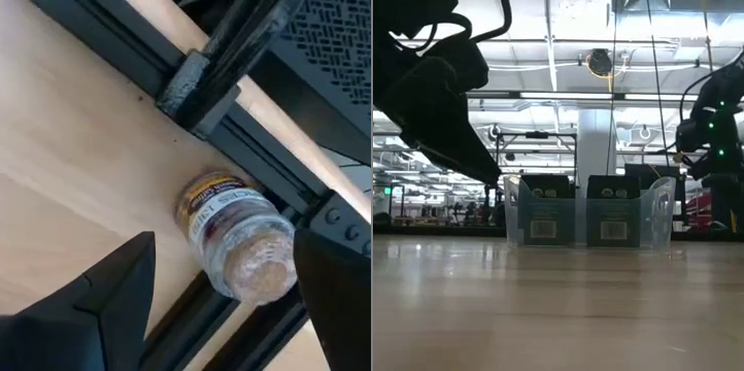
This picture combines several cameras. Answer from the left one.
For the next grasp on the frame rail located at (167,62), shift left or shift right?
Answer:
left
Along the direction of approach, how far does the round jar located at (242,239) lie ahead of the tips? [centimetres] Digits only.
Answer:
1.7
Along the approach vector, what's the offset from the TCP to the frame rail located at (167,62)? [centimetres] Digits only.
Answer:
3.5
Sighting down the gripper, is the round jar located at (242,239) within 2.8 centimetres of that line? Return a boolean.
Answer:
True
